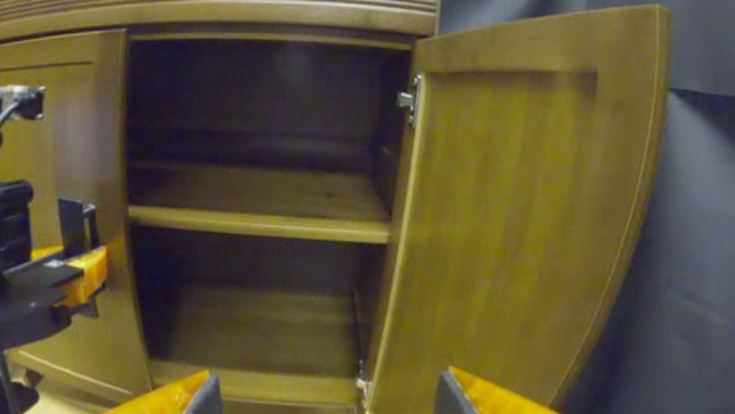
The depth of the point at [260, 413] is 60.3 cm.
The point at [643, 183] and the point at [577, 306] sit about 7.0 cm from each other.
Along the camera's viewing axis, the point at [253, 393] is 51.0 cm out.
